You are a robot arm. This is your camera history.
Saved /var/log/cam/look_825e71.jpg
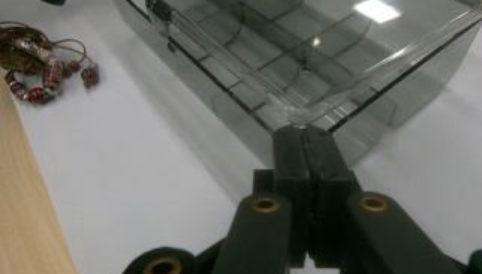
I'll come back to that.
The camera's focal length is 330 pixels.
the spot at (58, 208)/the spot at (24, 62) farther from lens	The spot at (24, 62)
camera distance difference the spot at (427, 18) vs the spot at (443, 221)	34 millimeters
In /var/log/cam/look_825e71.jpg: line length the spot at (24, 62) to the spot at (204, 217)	162 millimeters
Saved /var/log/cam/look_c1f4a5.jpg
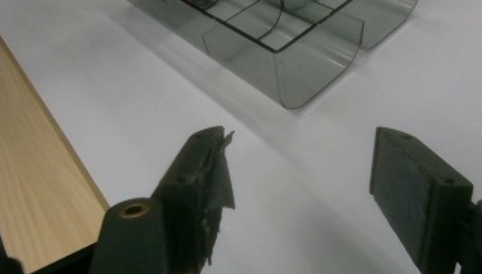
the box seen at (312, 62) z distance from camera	149 millimeters
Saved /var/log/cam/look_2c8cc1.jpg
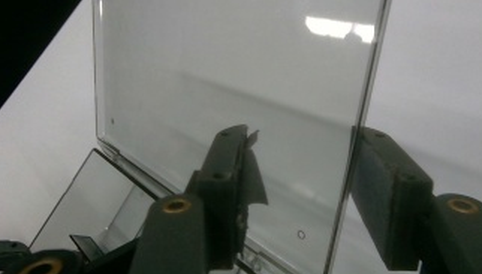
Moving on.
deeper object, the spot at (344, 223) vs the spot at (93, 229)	The spot at (93, 229)
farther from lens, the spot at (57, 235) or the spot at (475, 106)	The spot at (57, 235)
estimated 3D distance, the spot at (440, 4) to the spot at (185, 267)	205 millimeters
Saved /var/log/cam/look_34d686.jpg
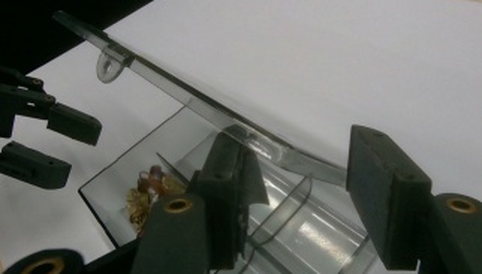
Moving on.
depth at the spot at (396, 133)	255 millimeters
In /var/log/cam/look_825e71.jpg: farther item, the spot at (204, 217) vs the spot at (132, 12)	The spot at (132, 12)
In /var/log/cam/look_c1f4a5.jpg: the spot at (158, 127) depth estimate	182 millimeters
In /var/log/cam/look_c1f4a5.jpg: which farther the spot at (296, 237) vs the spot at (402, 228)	The spot at (296, 237)
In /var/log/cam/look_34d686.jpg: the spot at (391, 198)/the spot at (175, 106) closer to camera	The spot at (391, 198)
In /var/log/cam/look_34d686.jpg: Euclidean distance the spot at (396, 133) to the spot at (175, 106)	222 millimeters
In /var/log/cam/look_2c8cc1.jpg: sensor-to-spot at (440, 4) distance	180 millimeters
